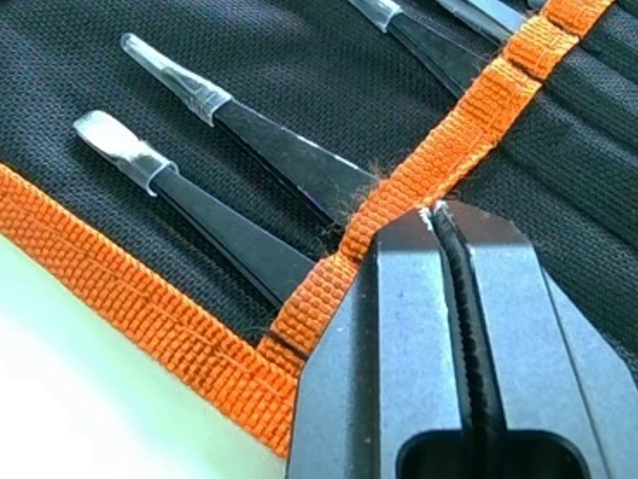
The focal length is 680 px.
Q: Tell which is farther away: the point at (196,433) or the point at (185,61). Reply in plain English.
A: Comparing how far the point at (196,433) and the point at (185,61) are from the camera, the farther is the point at (185,61).
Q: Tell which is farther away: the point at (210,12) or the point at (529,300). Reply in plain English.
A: Comparing how far the point at (210,12) and the point at (529,300) are from the camera, the farther is the point at (210,12).
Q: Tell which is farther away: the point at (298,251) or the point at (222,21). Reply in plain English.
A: Comparing how far the point at (298,251) and the point at (222,21) are from the camera, the farther is the point at (222,21).
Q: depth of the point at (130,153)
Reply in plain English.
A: The range from the camera to the point at (130,153) is 11.1 centimetres.
